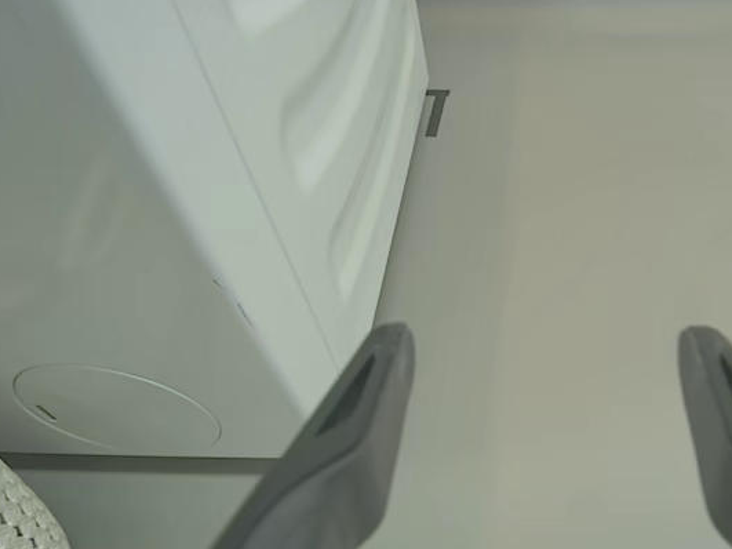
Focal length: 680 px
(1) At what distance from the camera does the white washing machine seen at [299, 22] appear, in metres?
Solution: 0.375 m from the camera.
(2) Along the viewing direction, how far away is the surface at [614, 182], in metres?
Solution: Its depth is about 0.582 m.
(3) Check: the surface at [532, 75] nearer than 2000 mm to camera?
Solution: Yes.
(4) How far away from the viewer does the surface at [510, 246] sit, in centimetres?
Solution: It's about 55.6 cm away.
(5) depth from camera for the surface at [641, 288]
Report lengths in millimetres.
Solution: That's 498 mm.
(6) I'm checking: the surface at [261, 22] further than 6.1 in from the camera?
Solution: Yes.
